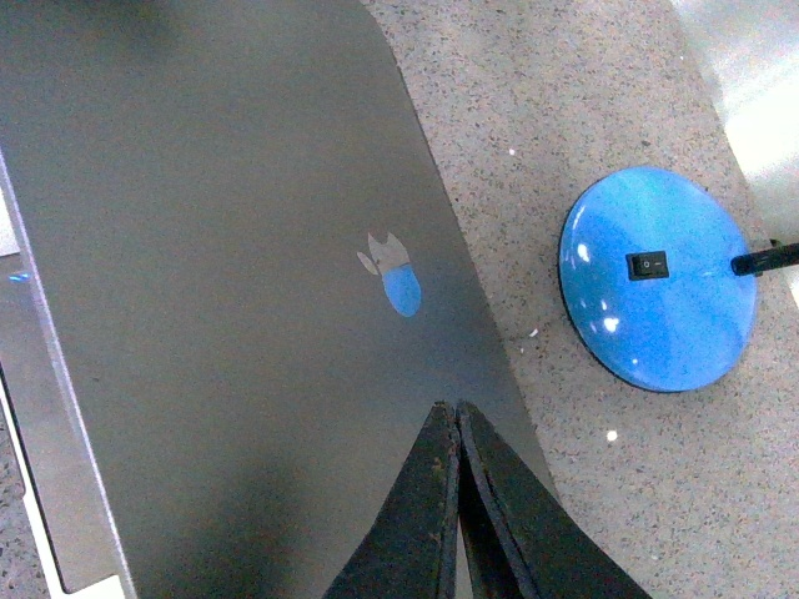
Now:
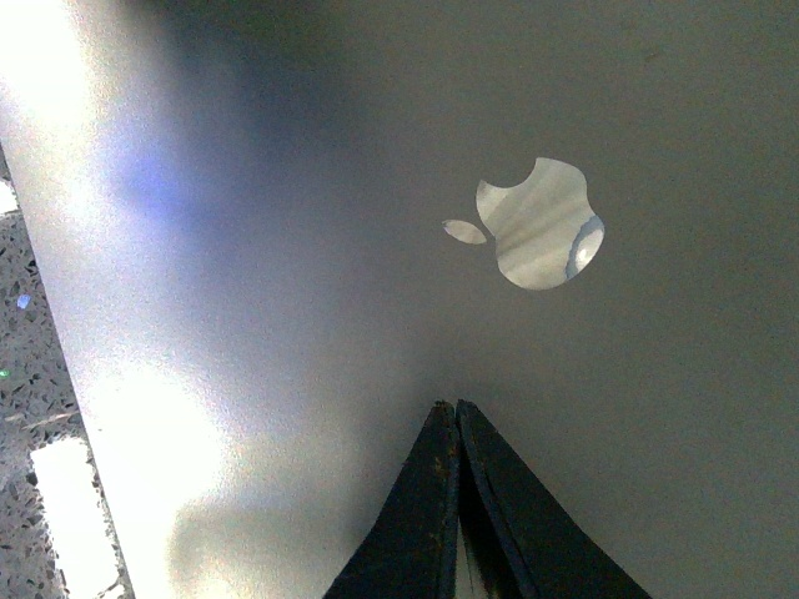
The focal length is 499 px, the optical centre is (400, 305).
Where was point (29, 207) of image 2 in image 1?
out of view
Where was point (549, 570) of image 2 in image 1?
on the gripper
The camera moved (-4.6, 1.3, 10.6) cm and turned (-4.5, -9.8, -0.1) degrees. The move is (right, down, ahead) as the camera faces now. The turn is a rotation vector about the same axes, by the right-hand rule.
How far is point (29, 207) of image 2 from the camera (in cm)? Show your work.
In image 1: out of view, so can't triangulate
Estimated depth ≈ 10.6 cm
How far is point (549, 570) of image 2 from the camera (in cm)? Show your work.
In image 1: it moves with the camera, so can't triangulate
Estimated depth ≈ 6.0 cm
